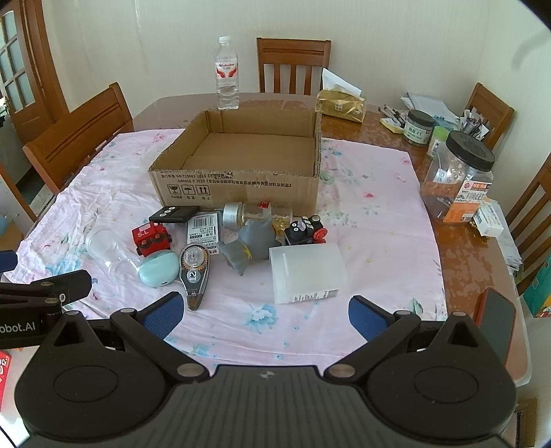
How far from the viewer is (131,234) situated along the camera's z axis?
0.373 m

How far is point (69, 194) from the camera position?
0.444m

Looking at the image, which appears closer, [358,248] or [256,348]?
[256,348]

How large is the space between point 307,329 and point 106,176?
0.501 metres

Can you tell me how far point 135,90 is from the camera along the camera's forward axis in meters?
1.381

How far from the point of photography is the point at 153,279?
0.302m

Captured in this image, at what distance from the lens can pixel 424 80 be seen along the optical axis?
3.483 ft

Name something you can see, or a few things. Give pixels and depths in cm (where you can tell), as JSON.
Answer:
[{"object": "black toy train", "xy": [307, 229], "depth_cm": 31.0}, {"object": "correction tape", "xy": [194, 272], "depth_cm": 30.5}, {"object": "black remote", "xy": [174, 214], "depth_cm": 36.7}, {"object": "silver-capped bottle", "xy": [255, 214], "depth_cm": 33.6}, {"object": "clear plastic cup", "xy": [110, 253]}, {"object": "phone", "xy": [496, 322]}]

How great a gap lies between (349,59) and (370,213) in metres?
1.197

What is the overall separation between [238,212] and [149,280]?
14.8 centimetres

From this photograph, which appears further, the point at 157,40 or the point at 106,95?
the point at 157,40

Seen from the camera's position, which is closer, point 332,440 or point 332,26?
point 332,440

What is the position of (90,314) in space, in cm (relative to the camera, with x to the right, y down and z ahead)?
(-23.9, 10.6, 27.7)

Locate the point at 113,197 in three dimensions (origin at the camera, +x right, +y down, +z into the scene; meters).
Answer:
(-0.293, -0.075, 0.426)

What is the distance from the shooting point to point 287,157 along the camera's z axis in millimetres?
469

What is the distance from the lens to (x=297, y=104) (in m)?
0.682

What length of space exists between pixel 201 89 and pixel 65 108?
1215 mm

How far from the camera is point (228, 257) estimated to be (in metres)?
0.296
